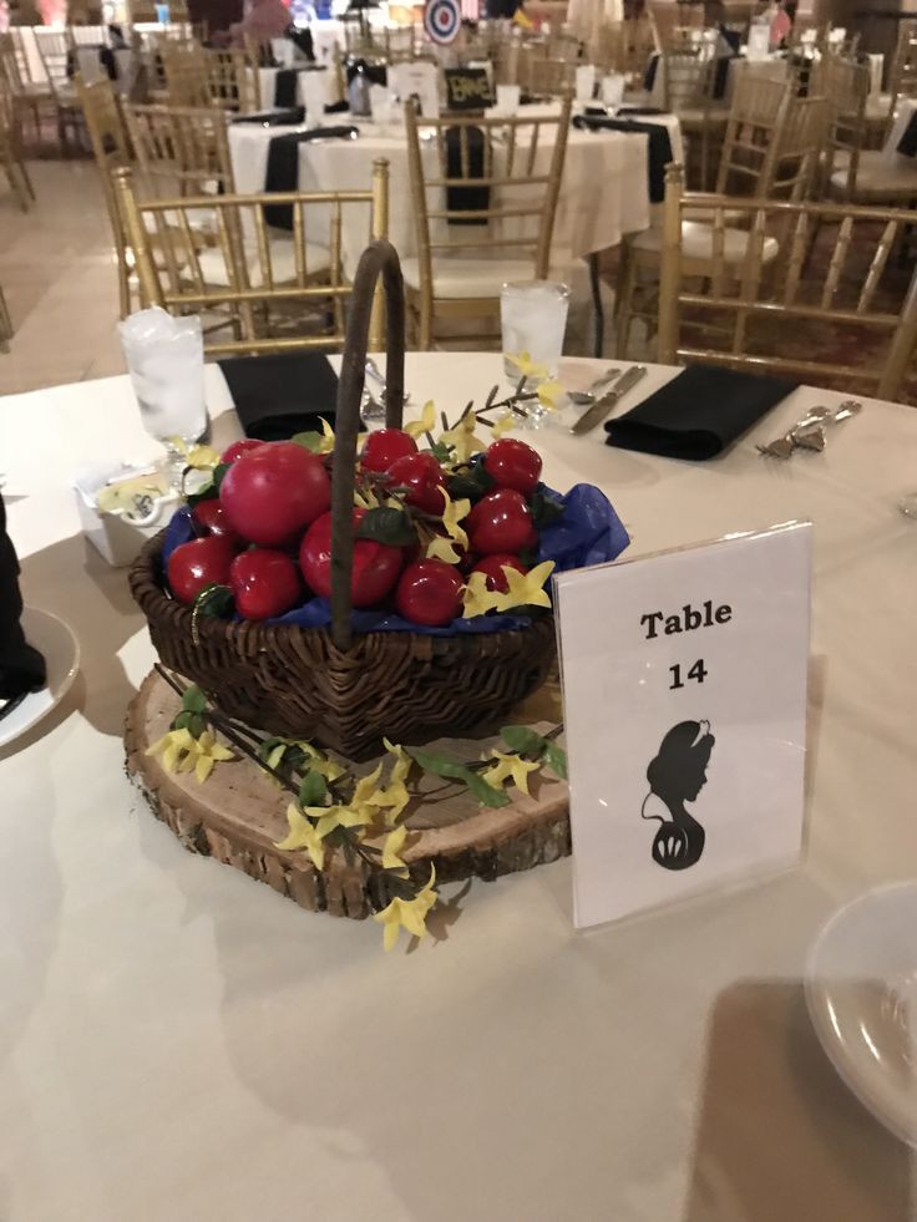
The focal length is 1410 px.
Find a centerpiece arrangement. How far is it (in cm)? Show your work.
Pixel: (363, 637)
Edges: (298, 896), (393, 253)
Size in the image = sqrt((393 - 298)^2 + (896 - 253)^2) = 650 px
True size: about 36.9 cm
Depth = focal length * true size / size in the image = 1410 * 36.9 / 650 = 80.0 cm
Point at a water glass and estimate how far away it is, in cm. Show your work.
Pixel: (167, 379)
Edges: (153, 307), (180, 486)
Size in the image = sqrt((180 - 153)^2 + (486 - 307)^2) = 181 px
True size: about 15.8 cm
Depth = focal length * true size / size in the image = 1410 * 15.8 / 181 = 123.1 cm
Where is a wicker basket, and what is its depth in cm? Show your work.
Pixel: (335, 657)
Edges: (346, 754), (376, 242)
Size in the image = sqrt((376 - 346)^2 + (754 - 242)^2) = 513 px
True size: about 28.4 cm
Depth = focal length * true size / size in the image = 1410 * 28.4 / 513 = 78.1 cm
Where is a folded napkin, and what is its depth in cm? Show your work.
Pixel: (698, 412)
Edges: (608, 440), (798, 383)
Size in the image = sqrt((798 - 608)^2 + (440 - 383)^2) = 198 px
True size: about 18.2 cm
Depth = focal length * true size / size in the image = 1410 * 18.2 / 198 = 129.6 cm
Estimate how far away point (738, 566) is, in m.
0.73
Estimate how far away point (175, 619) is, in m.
0.79
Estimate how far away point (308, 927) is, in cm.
78.9
